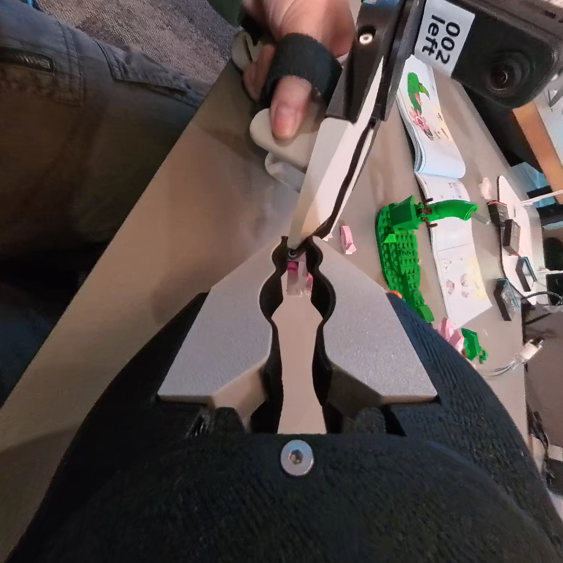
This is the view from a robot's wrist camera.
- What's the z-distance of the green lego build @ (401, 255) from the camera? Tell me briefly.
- About 260 millimetres.
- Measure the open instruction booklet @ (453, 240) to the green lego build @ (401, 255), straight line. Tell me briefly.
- About 148 millimetres.
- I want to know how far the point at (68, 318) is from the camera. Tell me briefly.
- Close to 129 millimetres.
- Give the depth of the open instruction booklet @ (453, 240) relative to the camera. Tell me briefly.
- It's 352 millimetres away.
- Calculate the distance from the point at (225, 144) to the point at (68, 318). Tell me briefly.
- Roughly 131 millimetres.
